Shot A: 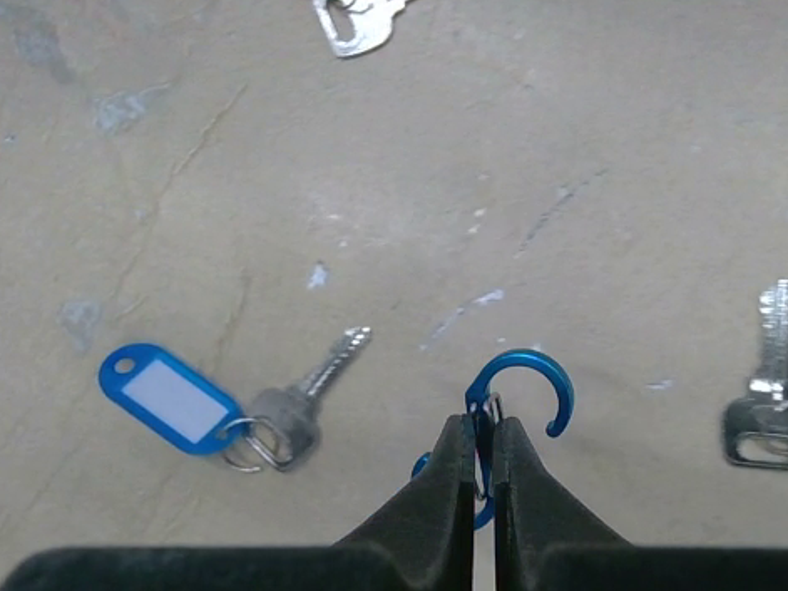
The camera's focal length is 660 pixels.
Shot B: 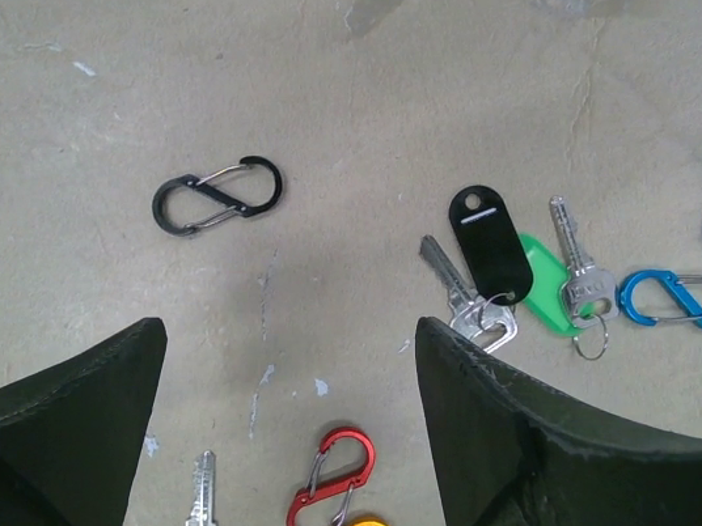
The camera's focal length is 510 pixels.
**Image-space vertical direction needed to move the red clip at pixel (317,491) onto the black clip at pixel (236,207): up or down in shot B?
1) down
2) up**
2)

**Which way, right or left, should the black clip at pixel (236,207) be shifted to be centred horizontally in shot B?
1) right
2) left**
1)

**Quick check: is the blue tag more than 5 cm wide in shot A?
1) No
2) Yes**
1)

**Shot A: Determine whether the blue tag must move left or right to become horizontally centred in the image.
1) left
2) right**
2)

